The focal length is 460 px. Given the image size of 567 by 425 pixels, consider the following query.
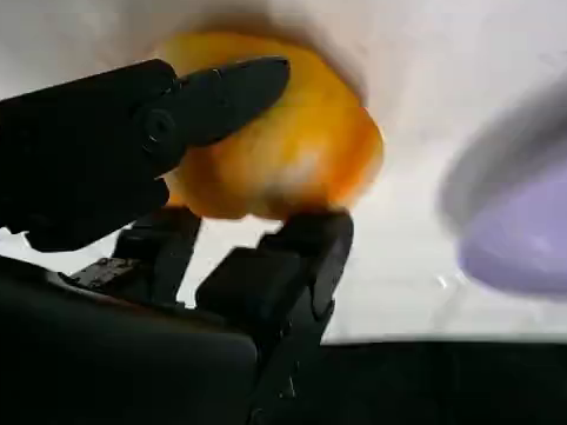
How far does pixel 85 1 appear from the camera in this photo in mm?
134

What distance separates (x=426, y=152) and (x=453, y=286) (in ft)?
0.553

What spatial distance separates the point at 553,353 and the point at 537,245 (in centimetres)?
59.8

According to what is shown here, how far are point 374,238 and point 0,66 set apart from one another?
7.84 inches

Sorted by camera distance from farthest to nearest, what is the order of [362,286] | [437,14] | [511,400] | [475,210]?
[511,400], [362,286], [475,210], [437,14]

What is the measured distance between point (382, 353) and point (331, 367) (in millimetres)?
90

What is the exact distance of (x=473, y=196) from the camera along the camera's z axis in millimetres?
221

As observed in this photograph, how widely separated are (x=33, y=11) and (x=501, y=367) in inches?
31.47

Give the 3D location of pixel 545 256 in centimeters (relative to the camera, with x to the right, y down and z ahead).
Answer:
(14.7, 2.5, 26.4)

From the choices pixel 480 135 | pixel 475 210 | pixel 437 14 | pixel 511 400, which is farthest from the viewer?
pixel 511 400

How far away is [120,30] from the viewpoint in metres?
0.143

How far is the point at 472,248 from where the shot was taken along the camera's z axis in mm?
233

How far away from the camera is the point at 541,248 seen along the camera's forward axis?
25.7 cm

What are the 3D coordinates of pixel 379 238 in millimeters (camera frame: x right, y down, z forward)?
(55, 15, 268)

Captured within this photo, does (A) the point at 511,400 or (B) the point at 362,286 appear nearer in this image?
(B) the point at 362,286

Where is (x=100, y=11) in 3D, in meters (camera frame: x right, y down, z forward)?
(-0.055, -0.060, 0.137)

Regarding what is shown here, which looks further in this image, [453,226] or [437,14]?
[453,226]

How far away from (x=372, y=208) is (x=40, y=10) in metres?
0.167

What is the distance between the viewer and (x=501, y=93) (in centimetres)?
16.2

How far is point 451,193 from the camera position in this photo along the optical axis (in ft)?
0.724

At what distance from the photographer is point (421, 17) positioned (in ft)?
0.444

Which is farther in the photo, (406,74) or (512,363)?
(512,363)

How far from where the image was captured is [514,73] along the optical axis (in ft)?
0.504
